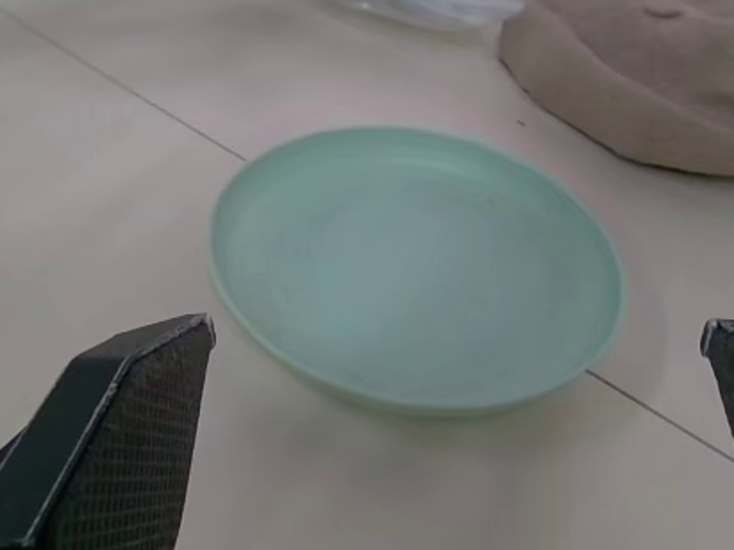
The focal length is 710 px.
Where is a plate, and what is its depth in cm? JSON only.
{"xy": [413, 268], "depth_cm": 34.0}
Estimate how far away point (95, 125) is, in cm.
40.1
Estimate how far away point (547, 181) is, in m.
0.38
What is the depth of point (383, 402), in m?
0.26
